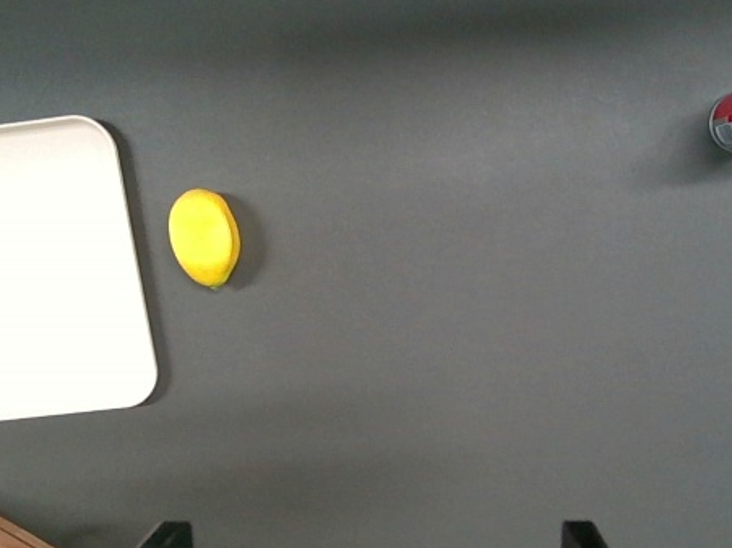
depth at the spot at 213,252: 549 millimeters.
distance the spot at 135,456 to the spot at 546,482: 402 millimeters.
distance camera to the spot at 718,219: 552 millimeters.
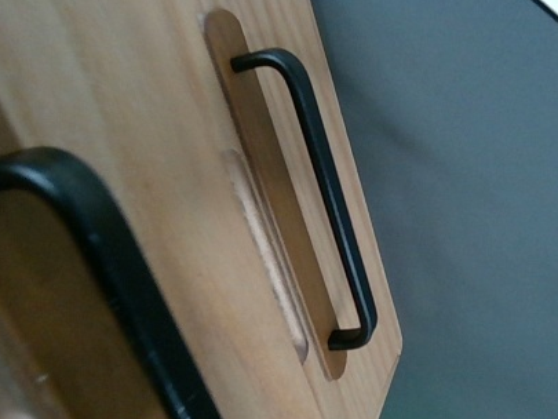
depth at the spot at 244,346: 234 millimeters.
distance the spot at 244,346 to the spot at 504,248: 232 millimeters.
distance camera to the spot at 543,124: 331 millimeters.
